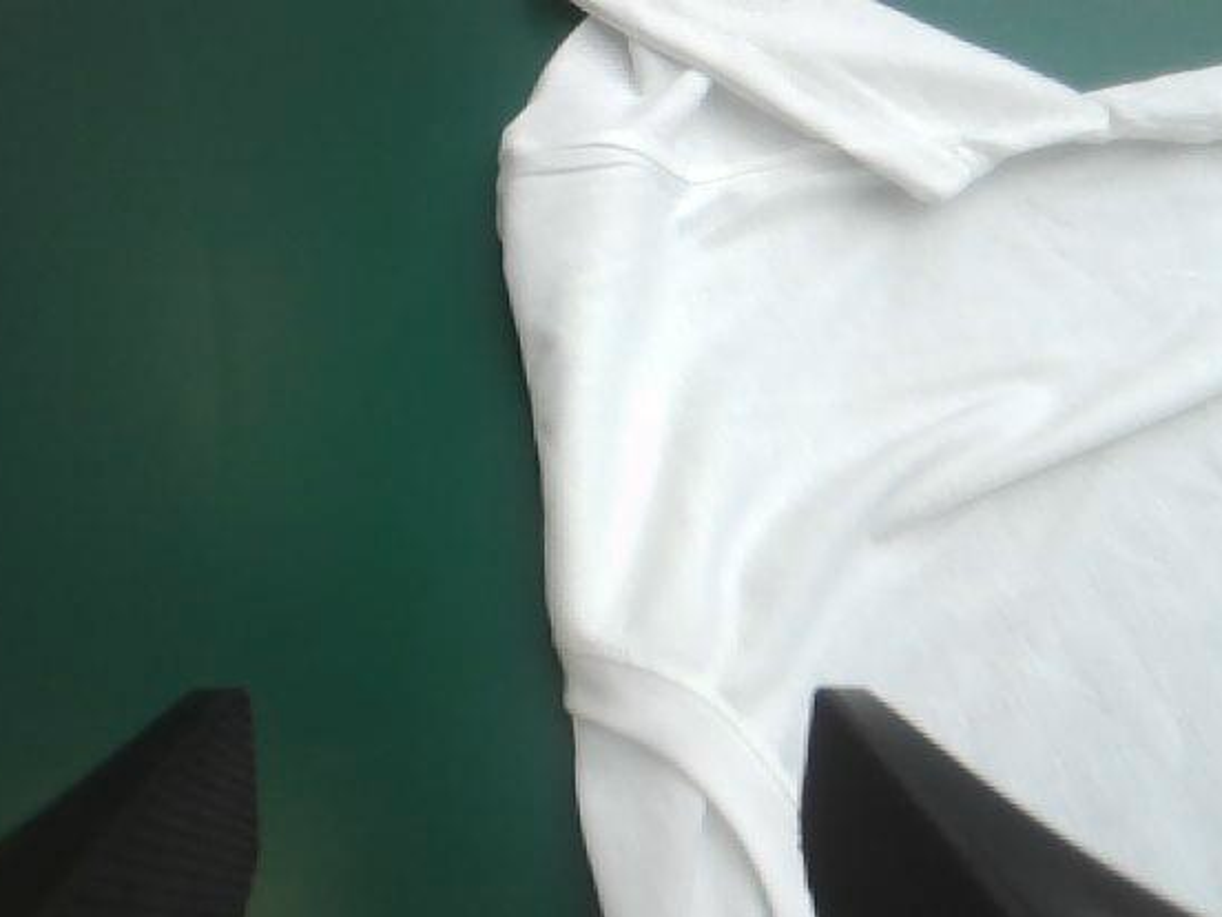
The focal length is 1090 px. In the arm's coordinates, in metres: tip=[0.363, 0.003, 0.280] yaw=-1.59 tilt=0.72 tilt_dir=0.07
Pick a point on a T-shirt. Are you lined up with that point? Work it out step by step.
T-shirt: at (875, 297)
Where the gripper would land if lowered vertically: (592, 835)
Offset right in the image ~ 0.100 m
Offset up in the image ~ 0.165 m
Image right, in the arm's axes = (cos(yaw), sin(yaw)) = (cos(-1.59), sin(-1.59)) = (-0.019, -1.000)
Image up, in the arm's axes = (-sin(yaw), cos(yaw)) = (1.000, -0.019)
Move = offset right * image right + offset up * image up = 0.100 * (-0.019, -1.000) + 0.165 * (1.000, -0.019) = (0.163, -0.103) m
Goal = tip + move = (0.363, 0.003) + (0.163, -0.103) = (0.526, -0.100) m
Length of the move = sqrt(0.163**2 + (-0.103)**2) = 0.193 m
Lined up (within 0.02 m)? 0.193 >= 0.02, so no
